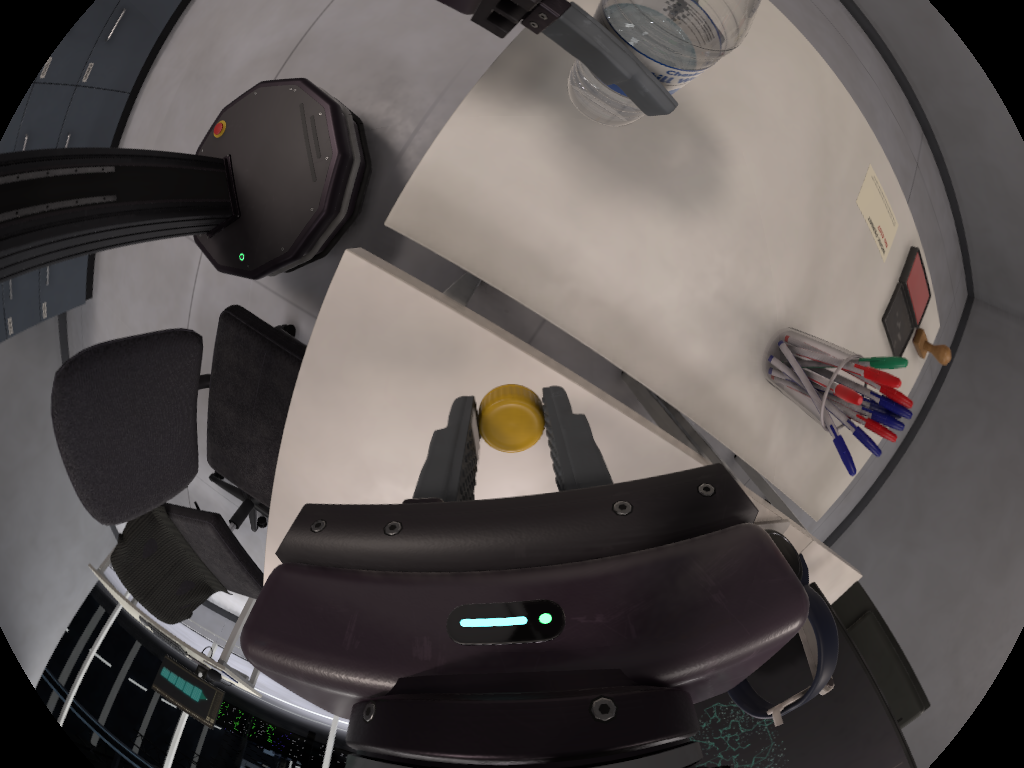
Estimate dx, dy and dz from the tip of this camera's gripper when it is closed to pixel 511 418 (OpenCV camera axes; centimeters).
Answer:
(0.0, 0.3, -1.2)

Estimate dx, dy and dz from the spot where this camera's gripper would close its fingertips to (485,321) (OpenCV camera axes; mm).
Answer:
(-17, -54, 62)

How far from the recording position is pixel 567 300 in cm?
25.5

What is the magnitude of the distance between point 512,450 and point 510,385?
3.1 centimetres

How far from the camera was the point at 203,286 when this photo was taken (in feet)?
2.794

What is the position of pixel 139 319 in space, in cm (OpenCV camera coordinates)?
(-170.3, -29.5, 86.5)

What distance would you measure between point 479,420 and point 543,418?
0.029m

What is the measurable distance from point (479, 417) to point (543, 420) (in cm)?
2.9

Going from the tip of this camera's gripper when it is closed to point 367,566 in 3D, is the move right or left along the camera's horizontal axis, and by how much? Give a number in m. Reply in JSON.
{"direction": "left", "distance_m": 0.029}

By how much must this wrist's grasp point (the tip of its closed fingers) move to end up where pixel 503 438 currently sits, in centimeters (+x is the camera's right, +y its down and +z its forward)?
(-0.3, 1.3, -0.7)

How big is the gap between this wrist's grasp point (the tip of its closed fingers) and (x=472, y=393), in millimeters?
72

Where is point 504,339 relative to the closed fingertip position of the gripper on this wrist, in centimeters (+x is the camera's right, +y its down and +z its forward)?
(-0.4, -4.0, 5.2)

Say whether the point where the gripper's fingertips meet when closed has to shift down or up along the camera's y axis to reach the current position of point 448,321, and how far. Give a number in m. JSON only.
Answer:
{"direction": "up", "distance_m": 0.051}

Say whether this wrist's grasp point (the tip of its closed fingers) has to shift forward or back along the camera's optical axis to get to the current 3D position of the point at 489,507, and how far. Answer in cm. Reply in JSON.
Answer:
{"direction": "back", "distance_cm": 9.1}

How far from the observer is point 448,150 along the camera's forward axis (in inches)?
8.11

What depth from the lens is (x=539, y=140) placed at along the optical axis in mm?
205

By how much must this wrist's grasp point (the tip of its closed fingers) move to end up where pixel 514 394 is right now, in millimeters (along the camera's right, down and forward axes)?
(2, -8, -14)

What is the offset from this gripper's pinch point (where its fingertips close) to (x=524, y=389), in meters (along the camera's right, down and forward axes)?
(0.006, -0.010, -0.007)

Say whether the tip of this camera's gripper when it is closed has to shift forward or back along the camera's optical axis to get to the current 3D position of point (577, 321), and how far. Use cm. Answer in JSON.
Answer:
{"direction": "forward", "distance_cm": 9.8}

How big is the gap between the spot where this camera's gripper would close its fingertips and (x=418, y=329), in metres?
0.089
